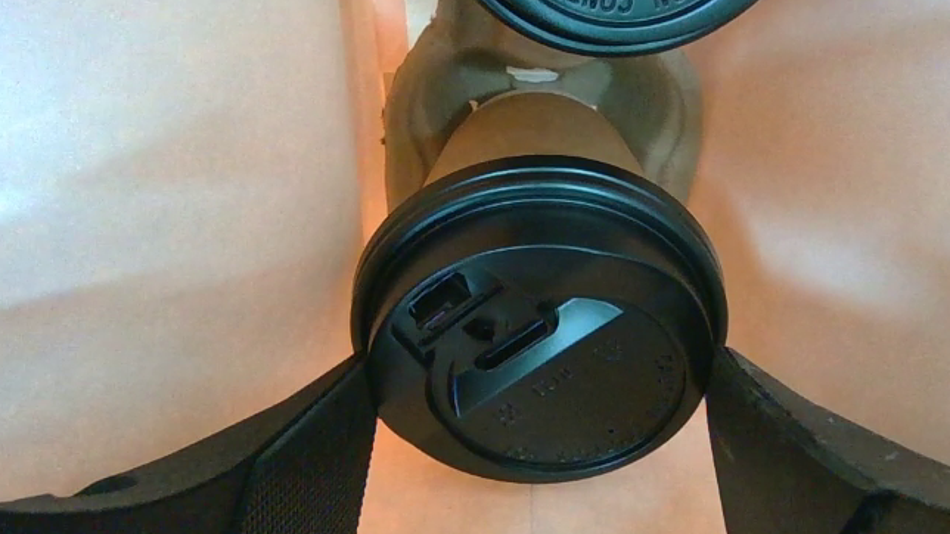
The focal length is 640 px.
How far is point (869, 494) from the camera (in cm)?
7.3
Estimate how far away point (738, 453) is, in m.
0.121
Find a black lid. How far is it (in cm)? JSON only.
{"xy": [540, 314], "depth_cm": 12.2}
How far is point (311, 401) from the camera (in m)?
0.108
